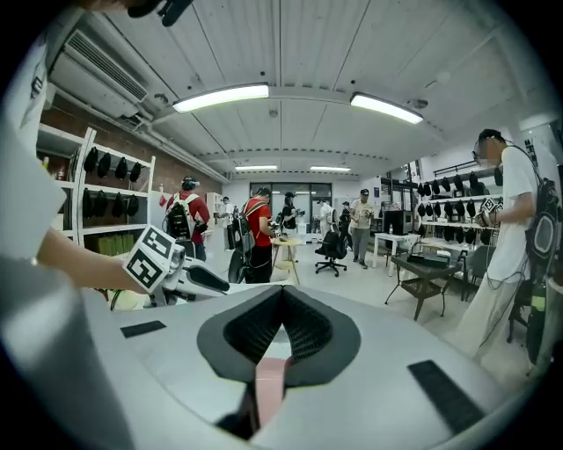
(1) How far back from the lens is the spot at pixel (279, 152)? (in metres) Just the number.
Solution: 3.37
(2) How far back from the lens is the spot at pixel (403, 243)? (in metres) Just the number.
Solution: 2.07
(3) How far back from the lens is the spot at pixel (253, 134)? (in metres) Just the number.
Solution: 2.62
